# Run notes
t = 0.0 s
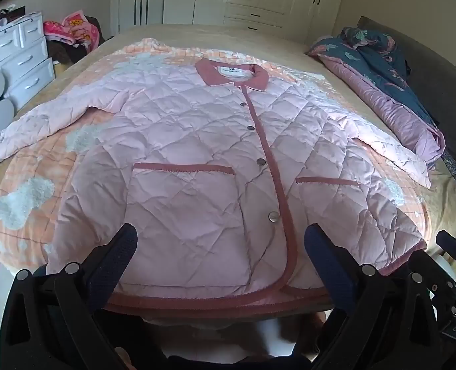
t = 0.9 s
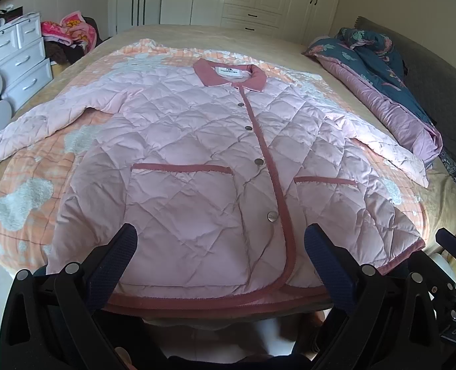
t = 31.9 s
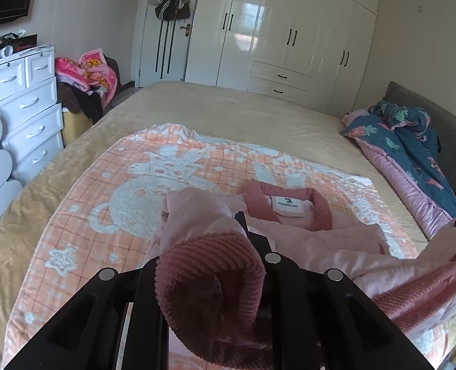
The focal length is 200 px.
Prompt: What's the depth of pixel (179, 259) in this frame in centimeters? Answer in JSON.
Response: {"result_cm": 6.1}

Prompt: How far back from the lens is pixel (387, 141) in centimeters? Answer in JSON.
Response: {"result_cm": 90.2}

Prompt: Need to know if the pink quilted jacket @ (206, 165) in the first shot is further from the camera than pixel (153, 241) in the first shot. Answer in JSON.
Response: {"result": true}

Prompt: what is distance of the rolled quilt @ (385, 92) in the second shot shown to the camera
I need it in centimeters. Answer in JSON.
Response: {"result_cm": 71.6}

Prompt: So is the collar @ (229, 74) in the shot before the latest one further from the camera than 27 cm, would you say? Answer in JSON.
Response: {"result": true}

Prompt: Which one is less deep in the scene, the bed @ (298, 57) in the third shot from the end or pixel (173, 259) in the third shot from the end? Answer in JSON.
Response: {"result": "pixel (173, 259) in the third shot from the end"}

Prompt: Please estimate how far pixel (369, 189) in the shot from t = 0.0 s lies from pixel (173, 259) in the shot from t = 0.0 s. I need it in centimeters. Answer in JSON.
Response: {"result_cm": 35.8}

